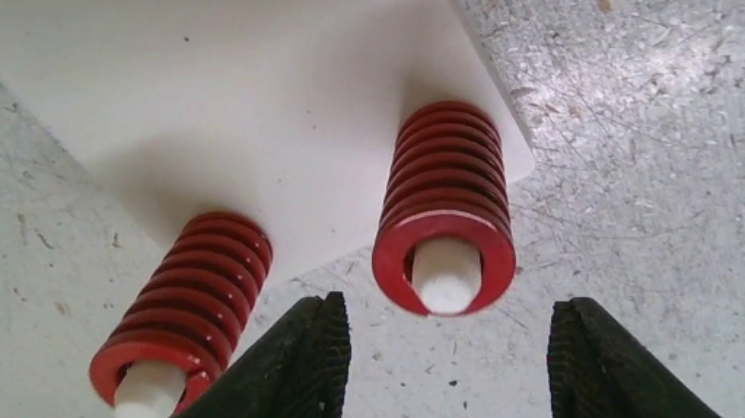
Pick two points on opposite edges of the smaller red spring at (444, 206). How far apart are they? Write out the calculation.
Real span: about 2.7 cm
Endpoints: (382, 209), (507, 205)
Span in the image = sqrt((507 - 382)^2 + (209 - 205)^2) = 125 px
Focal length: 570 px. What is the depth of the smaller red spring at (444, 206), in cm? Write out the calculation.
Depth = focal length * real span / span in the image = 570 * 2.7 / 125 = 12.3 cm
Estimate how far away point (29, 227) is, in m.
0.197
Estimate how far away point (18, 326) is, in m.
0.219
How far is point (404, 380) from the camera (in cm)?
22.9
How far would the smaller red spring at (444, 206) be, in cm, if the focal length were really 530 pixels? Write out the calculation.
Depth = focal length * real span / span in the image = 530 * 2.7 / 125 = 11.4 cm
